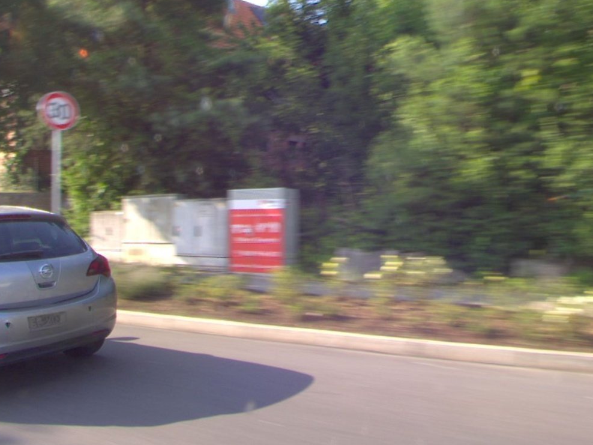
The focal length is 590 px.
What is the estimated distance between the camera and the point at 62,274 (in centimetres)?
472

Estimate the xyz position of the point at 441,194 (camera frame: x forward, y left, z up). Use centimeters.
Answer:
(920, -231, 42)

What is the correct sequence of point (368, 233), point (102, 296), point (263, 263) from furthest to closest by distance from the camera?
point (263, 263) → point (368, 233) → point (102, 296)

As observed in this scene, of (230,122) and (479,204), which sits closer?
(479,204)

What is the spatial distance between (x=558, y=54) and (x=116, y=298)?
686cm

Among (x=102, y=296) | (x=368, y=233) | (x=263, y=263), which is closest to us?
(x=102, y=296)

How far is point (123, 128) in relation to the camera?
574 inches

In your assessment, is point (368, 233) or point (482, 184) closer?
point (482, 184)

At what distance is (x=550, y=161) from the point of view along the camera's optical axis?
840 centimetres

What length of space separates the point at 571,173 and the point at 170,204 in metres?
7.76

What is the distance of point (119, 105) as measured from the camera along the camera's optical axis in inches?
541

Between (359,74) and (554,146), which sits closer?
(554,146)

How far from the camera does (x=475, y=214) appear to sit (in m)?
9.14

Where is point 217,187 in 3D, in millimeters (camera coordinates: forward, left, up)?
(15505, 2026, 888)

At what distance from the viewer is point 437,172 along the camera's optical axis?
9.40 meters

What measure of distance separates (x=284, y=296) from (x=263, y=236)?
4.10 metres

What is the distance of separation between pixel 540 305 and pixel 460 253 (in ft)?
8.82

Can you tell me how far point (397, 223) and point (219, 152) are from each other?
485cm

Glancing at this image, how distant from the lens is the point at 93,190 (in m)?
14.3

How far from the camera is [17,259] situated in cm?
451

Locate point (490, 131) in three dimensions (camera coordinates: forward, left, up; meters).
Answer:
(8.99, -3.05, 1.36)

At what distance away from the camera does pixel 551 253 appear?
9.10 meters

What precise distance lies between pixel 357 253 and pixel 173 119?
16.2ft
